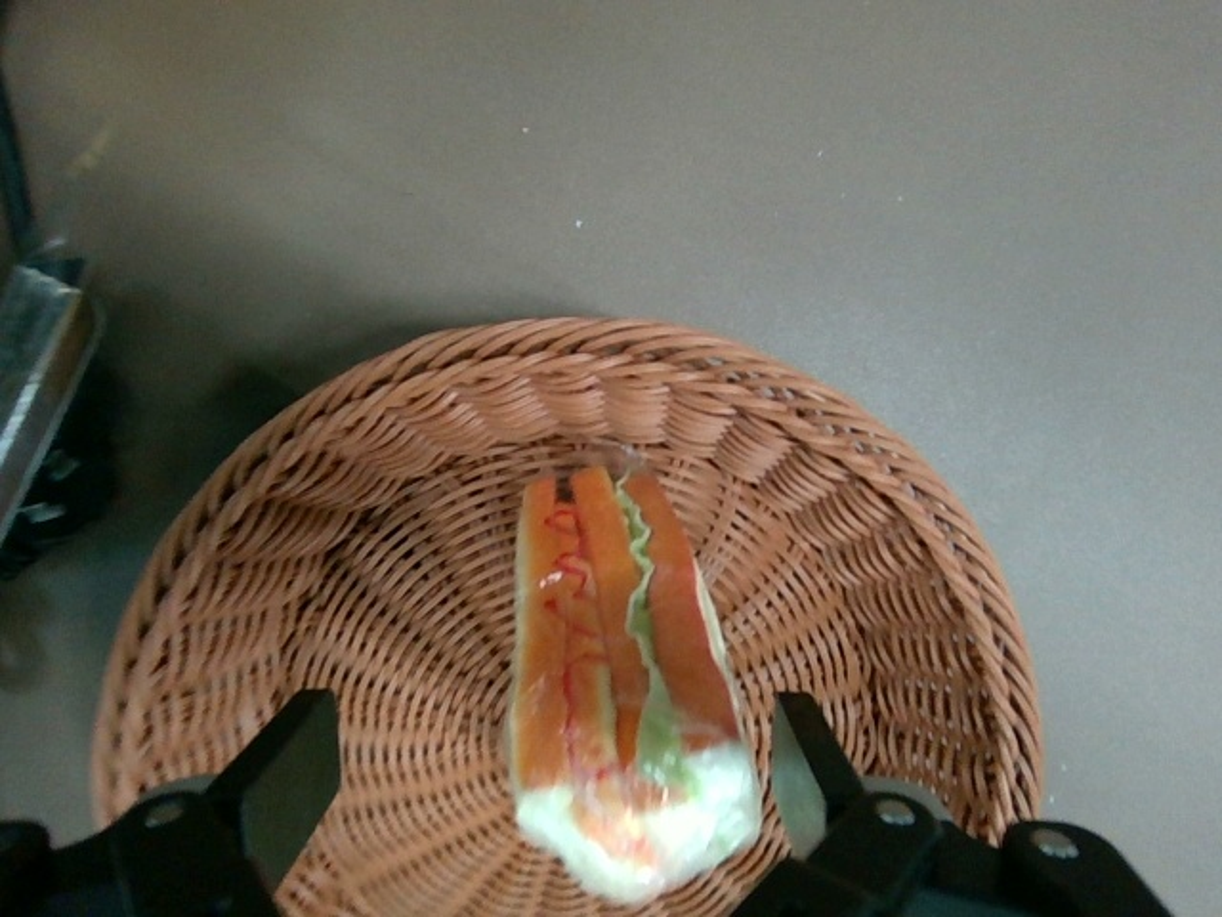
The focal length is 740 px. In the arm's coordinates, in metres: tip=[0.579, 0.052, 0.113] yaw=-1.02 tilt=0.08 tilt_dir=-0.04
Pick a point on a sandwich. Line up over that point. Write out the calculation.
Sandwich: pixel (615, 688)
Going straight down, the gripper lands at: (561, 705)
Gap right in the image ≈ 0.012 m
Gap up in the image ≈ 0.006 m
Image right, in the arm's axes = (cos(yaw), sin(yaw)) = (cos(-1.02), sin(-1.02)) = (0.523, -0.852)
Image up, in the arm's axes = (-sin(yaw), cos(yaw)) = (0.852, 0.523)
Move = gap right × image right + gap up × image up = 0.012 × (0.523, -0.852) + 0.006 × (0.852, 0.523) = (0.011, -0.007) m
Target = tip + move = (0.579, 0.052) + (0.011, -0.007) = (0.590, 0.045) m
Length of the move = √(0.011² + (-0.007)²) = 0.013 m
Already lined up (within 0.02 m)? 0.013 < 0.02, so yes
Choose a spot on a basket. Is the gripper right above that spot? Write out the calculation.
Basket: pixel (860, 554)
Going straight down, the gripper lands at: (561, 705)
Gap right in the image ≈ 0.099 m
Gap up in the image ≈ 0.013 m
Image right, in the arm's axes = (cos(yaw), sin(yaw)) = (cos(-1.02), sin(-1.02)) = (0.523, -0.852)
Image up, in the arm's axes = (-sin(yaw), cos(yaw)) = (0.852, 0.523)
Move = gap right × image right + gap up × image up = 0.099 × (0.523, -0.852) + 0.013 × (0.852, 0.523) = (0.063, -0.078) m
Target = tip + move = (0.579, 0.052) + (0.063, -0.078) = (0.642, -0.026) m
Length of the move = √(0.063² + (-0.078)²) = 0.100 m
Lined up (within 0.02 m)? 0.100 ≥ 0.02, so no
